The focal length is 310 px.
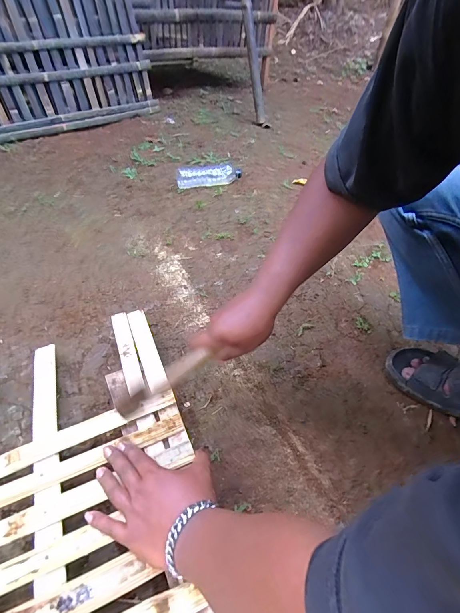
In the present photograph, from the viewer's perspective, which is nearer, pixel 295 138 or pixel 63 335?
pixel 63 335

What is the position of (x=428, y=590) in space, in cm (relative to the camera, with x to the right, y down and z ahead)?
(7.3, 10.4, 11.5)

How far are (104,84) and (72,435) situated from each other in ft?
5.062

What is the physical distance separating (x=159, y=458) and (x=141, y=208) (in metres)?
0.801

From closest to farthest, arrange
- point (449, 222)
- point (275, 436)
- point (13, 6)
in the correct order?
point (449, 222) < point (275, 436) < point (13, 6)

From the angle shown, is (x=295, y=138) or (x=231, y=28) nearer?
(x=295, y=138)

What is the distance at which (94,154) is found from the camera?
1.270 meters

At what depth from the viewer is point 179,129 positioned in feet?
4.885

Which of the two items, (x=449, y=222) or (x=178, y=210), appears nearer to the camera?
(x=449, y=222)

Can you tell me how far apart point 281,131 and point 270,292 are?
140.2cm

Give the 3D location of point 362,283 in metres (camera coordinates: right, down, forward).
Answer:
(0.338, -0.059, 0.798)

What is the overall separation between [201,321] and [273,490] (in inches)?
13.61

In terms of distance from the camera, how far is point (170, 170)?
3.898ft

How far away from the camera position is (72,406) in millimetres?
531

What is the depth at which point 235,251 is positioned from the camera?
0.866 m

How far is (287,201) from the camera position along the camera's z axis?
1.074 m

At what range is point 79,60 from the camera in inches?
52.69

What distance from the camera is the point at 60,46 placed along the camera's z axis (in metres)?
1.345

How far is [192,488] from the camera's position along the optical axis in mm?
370

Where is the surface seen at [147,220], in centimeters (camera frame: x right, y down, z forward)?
(-25.3, -26.5, 96.5)

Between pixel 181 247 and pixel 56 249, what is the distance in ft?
1.089

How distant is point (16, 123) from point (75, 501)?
1554 millimetres

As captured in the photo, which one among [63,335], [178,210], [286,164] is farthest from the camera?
[286,164]
